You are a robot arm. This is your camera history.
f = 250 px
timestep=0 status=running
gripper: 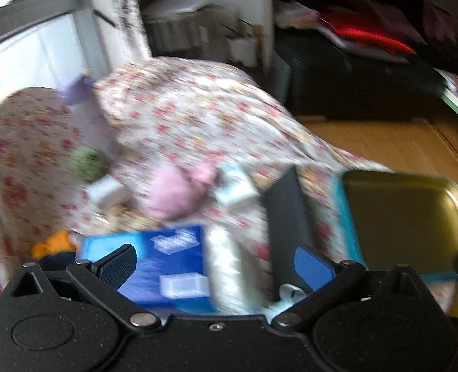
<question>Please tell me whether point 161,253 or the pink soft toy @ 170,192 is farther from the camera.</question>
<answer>pink soft toy @ 170,192</answer>
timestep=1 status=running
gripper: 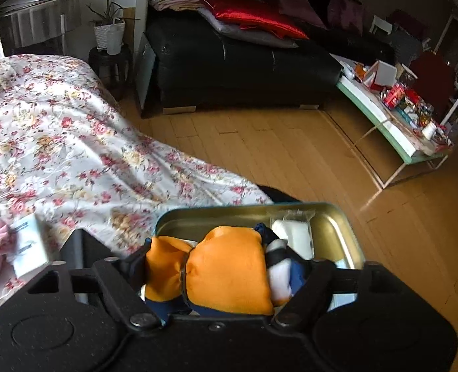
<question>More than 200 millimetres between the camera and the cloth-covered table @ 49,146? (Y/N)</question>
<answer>Y</answer>
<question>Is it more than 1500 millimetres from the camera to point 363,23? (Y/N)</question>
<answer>Y</answer>
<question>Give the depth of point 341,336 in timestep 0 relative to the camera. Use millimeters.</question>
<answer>49</answer>
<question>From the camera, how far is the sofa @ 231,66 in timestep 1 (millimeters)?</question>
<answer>913</answer>
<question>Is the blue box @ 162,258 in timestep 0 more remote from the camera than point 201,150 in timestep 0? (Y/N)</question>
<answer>N</answer>
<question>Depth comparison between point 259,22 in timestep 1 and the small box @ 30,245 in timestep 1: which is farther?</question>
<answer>point 259,22 in timestep 1</answer>
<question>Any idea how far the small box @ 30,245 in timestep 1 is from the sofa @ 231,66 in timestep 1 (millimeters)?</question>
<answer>926</answer>
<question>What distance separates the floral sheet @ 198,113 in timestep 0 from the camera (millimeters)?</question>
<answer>522</answer>
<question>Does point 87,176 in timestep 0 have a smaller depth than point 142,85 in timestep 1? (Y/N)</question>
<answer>Y</answer>
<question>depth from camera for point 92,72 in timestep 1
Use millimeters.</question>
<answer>514</answer>
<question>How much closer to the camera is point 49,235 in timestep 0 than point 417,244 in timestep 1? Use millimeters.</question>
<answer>597</answer>
